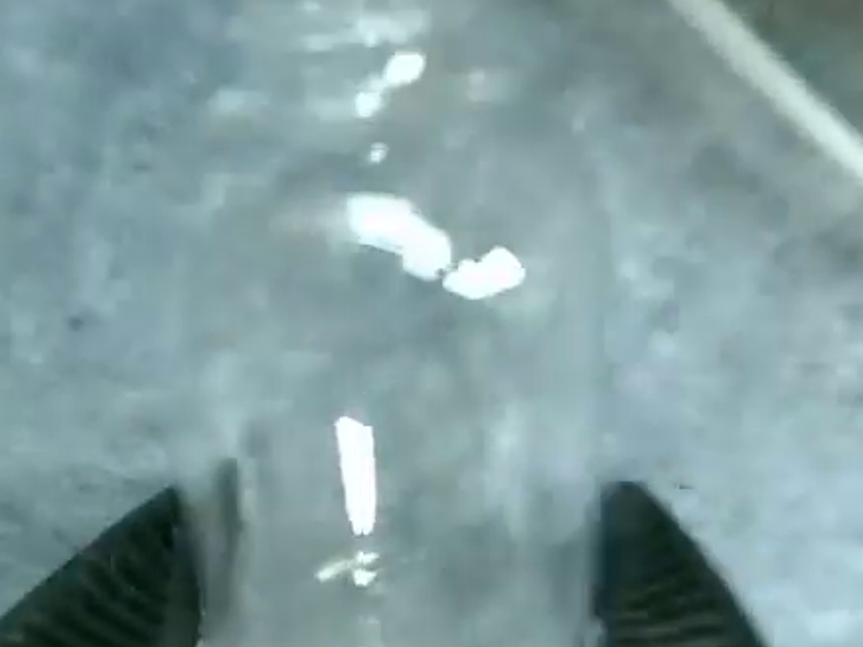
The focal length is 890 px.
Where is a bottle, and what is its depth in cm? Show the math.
Pixel: (403, 261)
Opposite edges: (224, 331), (597, 331)
Size in the image = 597 - 224 = 373 px
Actual size ~ 4.3 cm
Depth = focal length * actual size / size in the image = 890 * 4.3 / 373 = 10.3 cm
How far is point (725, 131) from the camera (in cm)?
9.1
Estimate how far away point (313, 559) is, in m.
0.108
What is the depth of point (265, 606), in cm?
11.1
